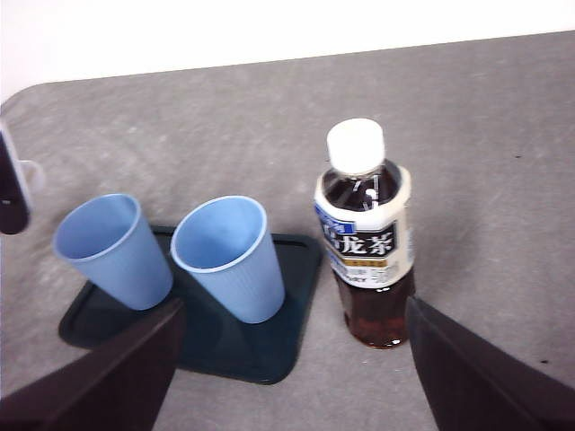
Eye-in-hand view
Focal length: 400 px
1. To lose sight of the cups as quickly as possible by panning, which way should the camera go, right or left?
right
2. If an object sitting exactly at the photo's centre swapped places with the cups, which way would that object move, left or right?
left
